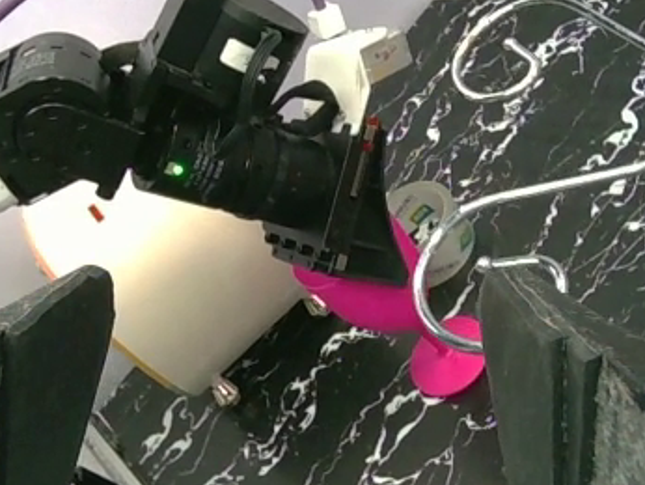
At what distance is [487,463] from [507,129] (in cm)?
35.8

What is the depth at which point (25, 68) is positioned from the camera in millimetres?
350

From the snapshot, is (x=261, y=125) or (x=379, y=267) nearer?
(x=261, y=125)

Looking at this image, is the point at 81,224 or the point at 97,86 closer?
the point at 97,86

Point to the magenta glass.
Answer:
(394, 303)

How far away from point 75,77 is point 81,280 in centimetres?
23.8

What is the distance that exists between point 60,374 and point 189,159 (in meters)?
0.27

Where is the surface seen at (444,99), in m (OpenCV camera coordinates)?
(0.144, -0.169, 0.854)

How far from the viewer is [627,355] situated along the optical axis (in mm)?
94

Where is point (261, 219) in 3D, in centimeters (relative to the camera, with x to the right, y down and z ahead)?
(-3.5, -1.4, 42.7)

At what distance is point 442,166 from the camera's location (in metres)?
0.78

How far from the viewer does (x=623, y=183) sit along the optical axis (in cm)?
63.1

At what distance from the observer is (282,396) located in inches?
27.76

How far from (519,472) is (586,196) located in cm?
56.7

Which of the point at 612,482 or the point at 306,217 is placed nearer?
the point at 612,482

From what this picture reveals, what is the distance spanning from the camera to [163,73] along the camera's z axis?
14.06 inches

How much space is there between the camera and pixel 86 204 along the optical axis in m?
0.61

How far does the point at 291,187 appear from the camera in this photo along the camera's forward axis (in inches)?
16.44
